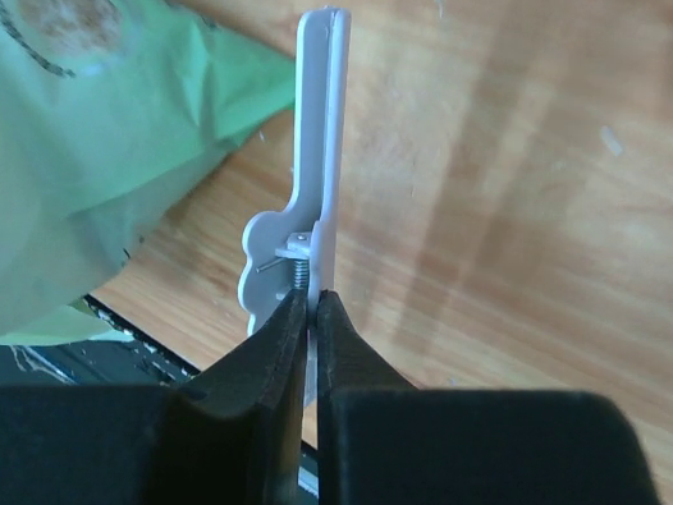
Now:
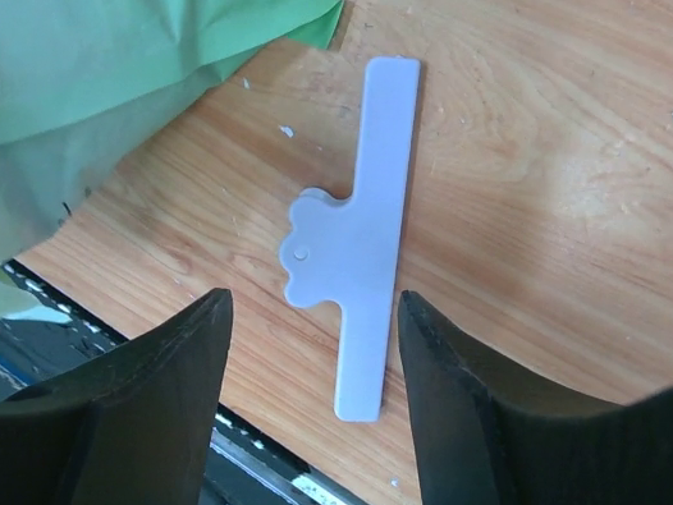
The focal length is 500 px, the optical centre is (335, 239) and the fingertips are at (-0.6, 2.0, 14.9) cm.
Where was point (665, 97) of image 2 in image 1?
[594, 116]
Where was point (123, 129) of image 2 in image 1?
[163, 192]
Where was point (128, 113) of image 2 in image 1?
[166, 180]
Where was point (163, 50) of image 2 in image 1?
[187, 133]
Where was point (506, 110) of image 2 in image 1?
[466, 140]
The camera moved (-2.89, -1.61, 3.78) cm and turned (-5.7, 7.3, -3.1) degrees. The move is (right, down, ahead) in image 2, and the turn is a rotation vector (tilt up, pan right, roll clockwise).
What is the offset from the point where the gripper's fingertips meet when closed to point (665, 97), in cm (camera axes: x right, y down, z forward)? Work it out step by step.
Match in image 1: (594, 116)
Lens distortion: small
Corrected for the turn = (594, 116) rotated by (5.7, -7.3, 3.1) degrees = (531, 83)
Disparity in x = 531 - 665 = -134 px
Pixels from centre = 531 - 335 = 196 px
Depth = (focal length * move right - pixels from centre * move ahead) / disparity = (500 * (-2.89) - 196 * 3.78) / (-134) = (-1445 - 740.88) / (-134) = -2185.88 / (-134) = 16.3 cm
Right of the camera ~ 10.9 cm
Down from the camera ~ -4.7 cm
Offset = (right, down, depth) - fingertips = (10.9, -4.7, 16.3) - (-0.6, 2.0, 14.9) = (11.5, -6.7, 1.4) cm
Between the fingers? no
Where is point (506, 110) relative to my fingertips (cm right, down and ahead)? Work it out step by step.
Match in image 1: (466, 140)
Lens distortion: small
Corrected for the turn = (466, 140) rotated by (5.7, -7.3, 3.1) degrees = (409, 96)
Disparity in x = 409 - 506 = -97 px
Pixels from centre = 409 - 335 = 74 px
Depth = (focal length * move right - pixels from centre * move ahead) / disparity = (500 * (-2.89) - 74 * 3.78) / (-97) = (-1445 - 279.72) / (-97) = -1724.72 / (-97) = 17.8 cm
Right of the camera = (x - centre x) * depth / focal length = (506 - 335) * 17.8 / 500 = 6.1 cm
Down from the camera = (y - centre y) * depth / focal length = (110 - 239) * 17.8 / 500 = -4.6 cm
Offset = (right, down, depth) - fingertips = (6.1, -4.6, 17.8) - (-0.6, 2.0, 14.9) = (6.7, -6.6, 2.9) cm
Between the fingers? no
